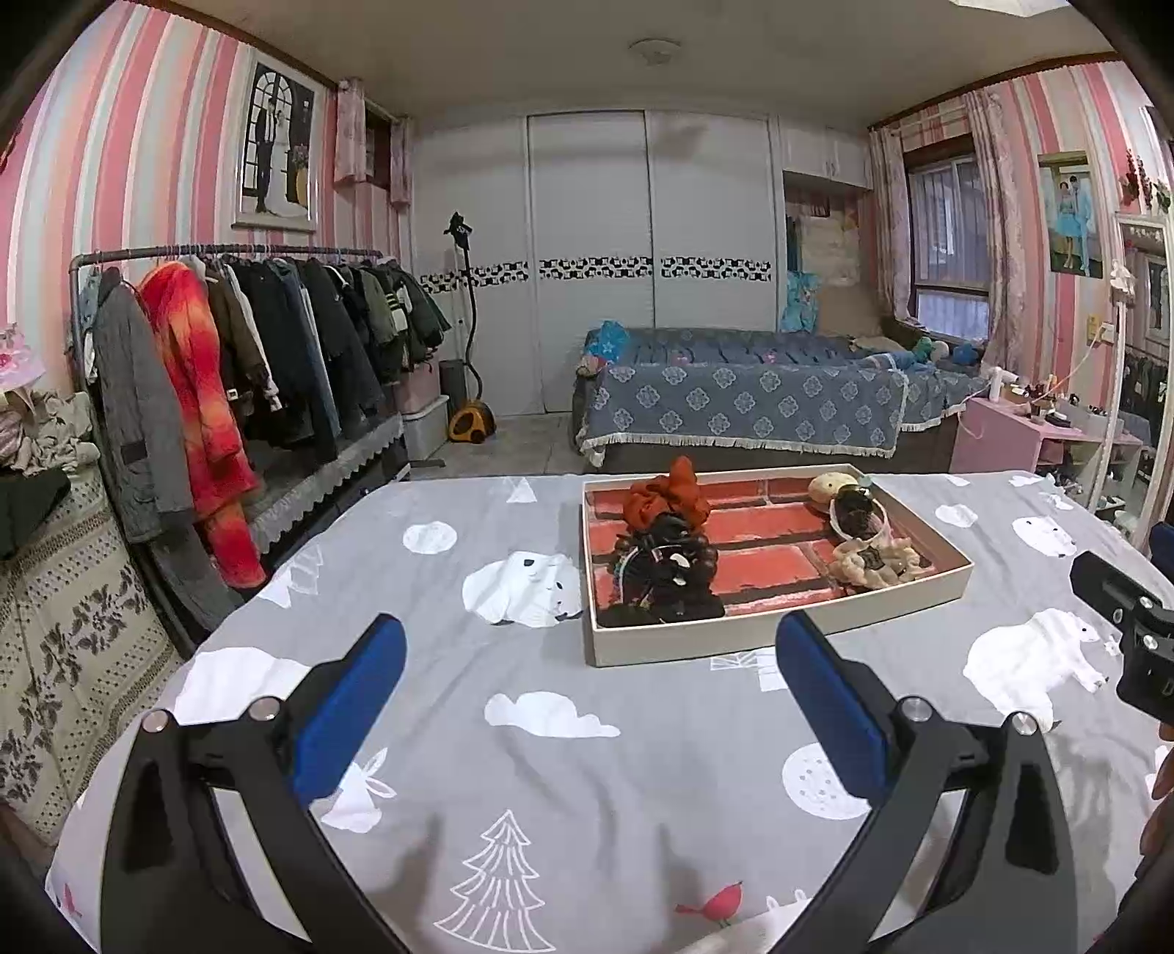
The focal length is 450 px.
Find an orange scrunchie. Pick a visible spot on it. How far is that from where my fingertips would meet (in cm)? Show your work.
Where the fingertips would meet: pixel (586, 599), depth ≈ 13.1 cm
Orange scrunchie: pixel (679, 492), depth ≈ 41.7 cm
Forward = object depth - fingertip depth = 41.7 - 13.1 = 28.6 cm
Right of the fingertips ≈ 8.6 cm
Down from the fingertips ≈ -2.5 cm
Straight-line distance = sqrt(forward^2 + right^2 + down^2) = sqrt(28.6^2 + 8.6^2 + (-2.5)^2) = 30.0 cm
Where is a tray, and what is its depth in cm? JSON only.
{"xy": [772, 541], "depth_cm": 41.0}
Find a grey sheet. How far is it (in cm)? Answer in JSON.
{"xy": [642, 820], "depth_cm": 17.7}
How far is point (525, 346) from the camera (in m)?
3.468
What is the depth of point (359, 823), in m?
0.164
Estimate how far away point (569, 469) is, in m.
2.625
